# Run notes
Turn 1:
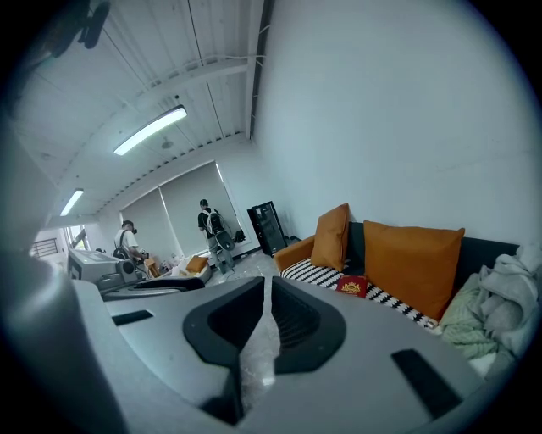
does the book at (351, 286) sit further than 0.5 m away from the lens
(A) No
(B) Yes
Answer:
(B)
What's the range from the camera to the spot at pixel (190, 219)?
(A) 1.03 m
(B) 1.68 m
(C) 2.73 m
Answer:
(C)
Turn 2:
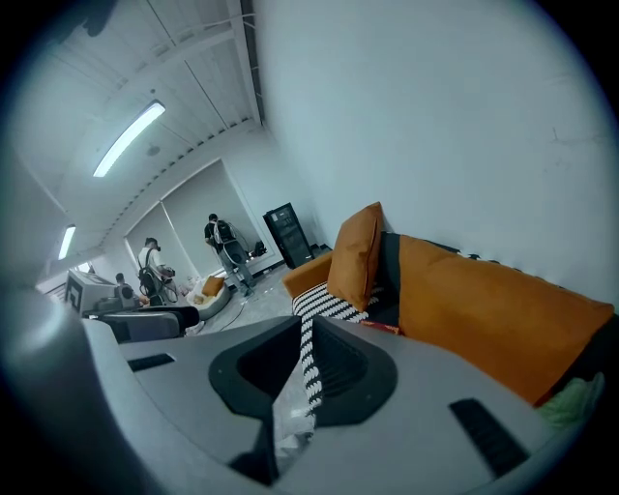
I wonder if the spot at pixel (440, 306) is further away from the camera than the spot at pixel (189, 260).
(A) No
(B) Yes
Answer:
(A)
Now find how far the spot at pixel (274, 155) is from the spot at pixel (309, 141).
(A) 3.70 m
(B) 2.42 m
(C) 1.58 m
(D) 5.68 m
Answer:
(C)
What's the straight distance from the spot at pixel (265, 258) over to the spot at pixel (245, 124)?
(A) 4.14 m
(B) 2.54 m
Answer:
(B)
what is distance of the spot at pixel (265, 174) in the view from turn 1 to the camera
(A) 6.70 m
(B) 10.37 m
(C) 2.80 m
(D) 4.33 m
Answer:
(C)
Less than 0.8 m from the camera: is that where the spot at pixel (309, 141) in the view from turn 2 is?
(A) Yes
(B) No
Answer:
(B)
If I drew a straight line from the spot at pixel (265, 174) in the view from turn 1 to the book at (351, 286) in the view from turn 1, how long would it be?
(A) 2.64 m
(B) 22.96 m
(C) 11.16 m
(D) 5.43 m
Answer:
(A)
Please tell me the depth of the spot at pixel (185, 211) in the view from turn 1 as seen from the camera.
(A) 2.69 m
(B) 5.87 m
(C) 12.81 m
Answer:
(A)
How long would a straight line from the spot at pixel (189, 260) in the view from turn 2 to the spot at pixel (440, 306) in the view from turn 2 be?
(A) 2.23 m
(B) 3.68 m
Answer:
(B)
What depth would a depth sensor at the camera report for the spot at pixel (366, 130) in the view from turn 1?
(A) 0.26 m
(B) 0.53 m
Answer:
(B)
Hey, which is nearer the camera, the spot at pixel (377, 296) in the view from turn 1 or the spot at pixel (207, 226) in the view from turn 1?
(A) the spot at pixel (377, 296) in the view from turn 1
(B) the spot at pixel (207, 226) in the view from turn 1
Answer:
(A)
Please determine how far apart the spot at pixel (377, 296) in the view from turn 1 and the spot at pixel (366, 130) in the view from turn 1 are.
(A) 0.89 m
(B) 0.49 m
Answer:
(A)
